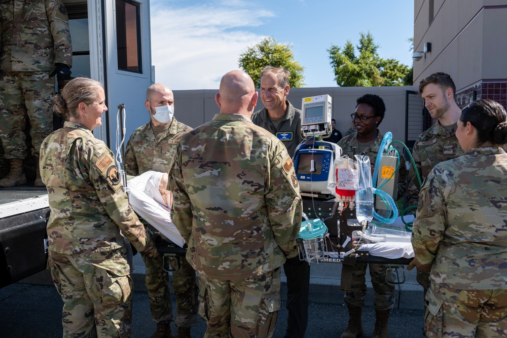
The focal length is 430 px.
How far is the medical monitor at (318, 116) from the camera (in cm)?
271.9
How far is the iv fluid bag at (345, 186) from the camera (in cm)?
245.3
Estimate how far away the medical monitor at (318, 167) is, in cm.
255.9
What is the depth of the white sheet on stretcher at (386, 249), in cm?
248.8
